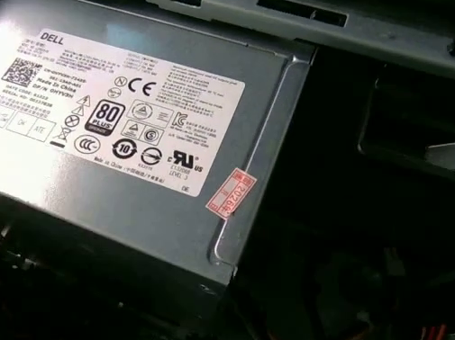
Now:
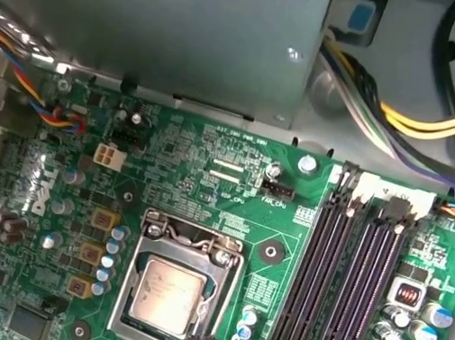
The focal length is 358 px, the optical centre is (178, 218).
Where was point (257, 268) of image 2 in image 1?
out of view
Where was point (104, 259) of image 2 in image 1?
out of view
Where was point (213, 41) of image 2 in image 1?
[149, 295]
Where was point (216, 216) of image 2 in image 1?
out of view
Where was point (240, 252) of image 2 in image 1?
out of view
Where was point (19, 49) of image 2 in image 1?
out of view
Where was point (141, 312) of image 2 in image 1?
out of view
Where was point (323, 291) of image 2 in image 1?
out of view
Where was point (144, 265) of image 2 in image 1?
out of view
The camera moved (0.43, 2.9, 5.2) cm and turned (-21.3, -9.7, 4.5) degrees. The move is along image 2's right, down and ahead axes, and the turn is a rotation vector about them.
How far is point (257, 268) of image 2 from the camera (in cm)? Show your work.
Match in image 1: out of view, so can't triangulate
Depth ~ 16.9 cm
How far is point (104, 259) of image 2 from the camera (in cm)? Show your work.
Match in image 1: out of view, so can't triangulate
Depth ~ 17.7 cm
